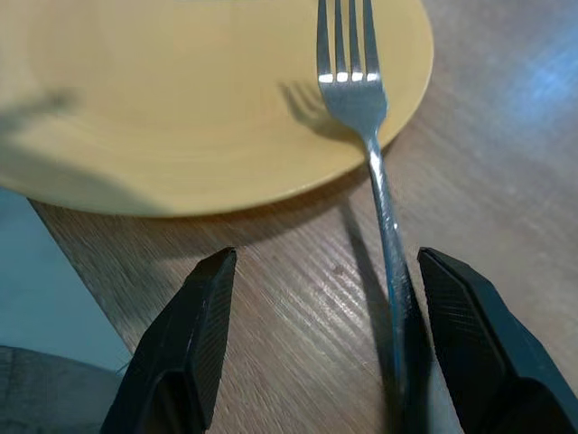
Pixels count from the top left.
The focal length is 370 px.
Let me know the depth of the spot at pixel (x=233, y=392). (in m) 0.098 m
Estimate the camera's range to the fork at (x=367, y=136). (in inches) 4.8 in
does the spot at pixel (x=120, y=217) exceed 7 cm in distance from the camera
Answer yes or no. yes
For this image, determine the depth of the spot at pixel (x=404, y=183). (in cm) 13.3 cm
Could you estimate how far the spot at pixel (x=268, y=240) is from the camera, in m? 0.121 m
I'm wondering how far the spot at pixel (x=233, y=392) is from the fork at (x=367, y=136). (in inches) 3.5 in
